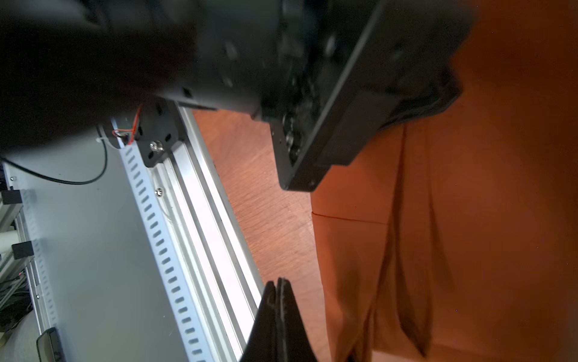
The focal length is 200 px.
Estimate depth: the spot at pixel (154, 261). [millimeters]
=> Looks like 247 millimeters.
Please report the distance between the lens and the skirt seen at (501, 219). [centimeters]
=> It's about 11.3 centimeters away.
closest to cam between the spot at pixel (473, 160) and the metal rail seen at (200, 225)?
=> the spot at pixel (473, 160)
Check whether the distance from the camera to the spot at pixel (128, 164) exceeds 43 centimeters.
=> No.
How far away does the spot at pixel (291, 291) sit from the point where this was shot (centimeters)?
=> Roughly 8.4 centimeters from the viewpoint.
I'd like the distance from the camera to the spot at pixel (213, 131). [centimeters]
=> Looks like 20.0 centimeters.
